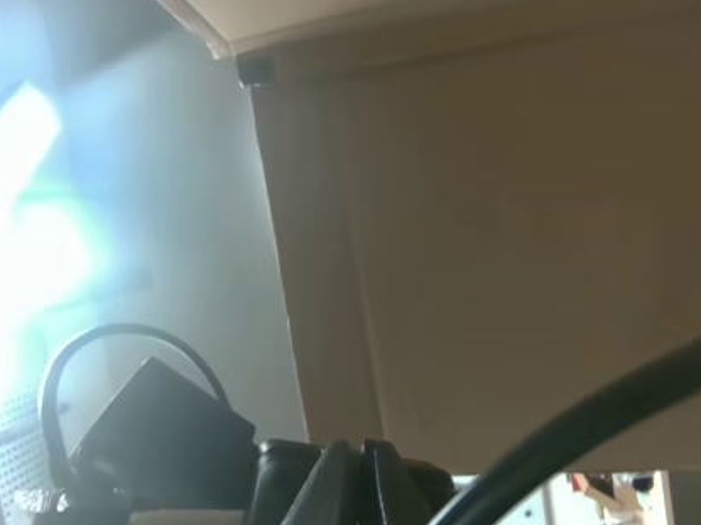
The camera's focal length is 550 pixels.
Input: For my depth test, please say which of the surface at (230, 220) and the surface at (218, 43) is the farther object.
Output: It's the surface at (230, 220).
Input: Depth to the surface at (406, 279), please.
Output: I'd say 0.902 m.
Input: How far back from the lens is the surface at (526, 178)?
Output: Its depth is about 0.851 m.
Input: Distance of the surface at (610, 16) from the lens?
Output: I'd estimate 0.809 m.
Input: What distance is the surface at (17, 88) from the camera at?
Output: The surface at (17, 88) sits about 2.217 m away.
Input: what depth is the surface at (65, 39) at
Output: About 2.509 m.
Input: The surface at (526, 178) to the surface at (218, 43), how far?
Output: ~0.601 m
